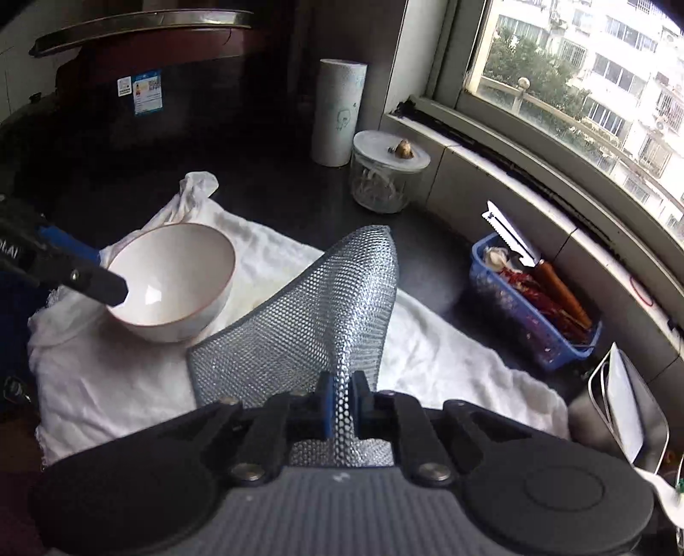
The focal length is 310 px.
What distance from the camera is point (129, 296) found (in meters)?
0.227

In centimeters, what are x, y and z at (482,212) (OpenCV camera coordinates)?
(18.1, -11.6, 37.4)

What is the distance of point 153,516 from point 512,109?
547mm

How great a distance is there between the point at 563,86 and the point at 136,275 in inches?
22.21

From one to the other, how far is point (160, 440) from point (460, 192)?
1.395 ft

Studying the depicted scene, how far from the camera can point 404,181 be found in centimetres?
37.3

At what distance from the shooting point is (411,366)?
26.7 centimetres

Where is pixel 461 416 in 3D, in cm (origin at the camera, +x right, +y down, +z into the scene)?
(3.2, 3.1, 7.8)

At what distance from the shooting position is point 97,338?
0.231m

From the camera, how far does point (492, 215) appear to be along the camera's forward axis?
340mm

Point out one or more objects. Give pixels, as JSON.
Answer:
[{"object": "mesh cloth", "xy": [325, 308]}]

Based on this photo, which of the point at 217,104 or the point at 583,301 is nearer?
the point at 583,301

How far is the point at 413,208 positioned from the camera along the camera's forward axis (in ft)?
1.448

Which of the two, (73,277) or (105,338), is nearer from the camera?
(73,277)

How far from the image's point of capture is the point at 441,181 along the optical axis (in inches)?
16.03

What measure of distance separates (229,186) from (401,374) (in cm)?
34.3

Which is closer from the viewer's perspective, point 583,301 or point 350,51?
point 583,301

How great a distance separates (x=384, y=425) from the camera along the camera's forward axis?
8.9cm
